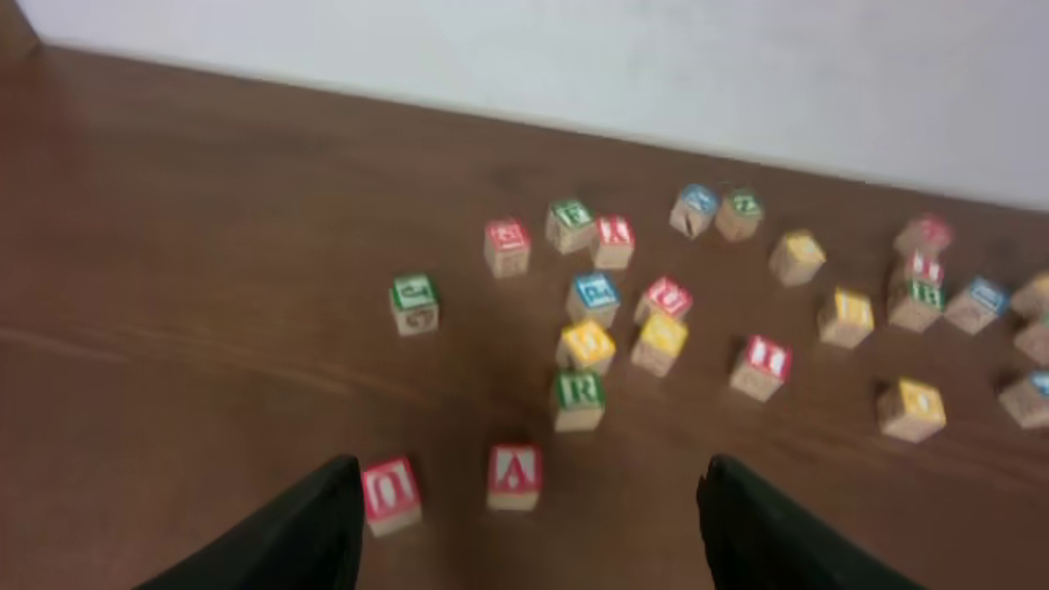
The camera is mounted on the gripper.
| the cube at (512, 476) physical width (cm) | 3.2 |
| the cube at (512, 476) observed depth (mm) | 318 |
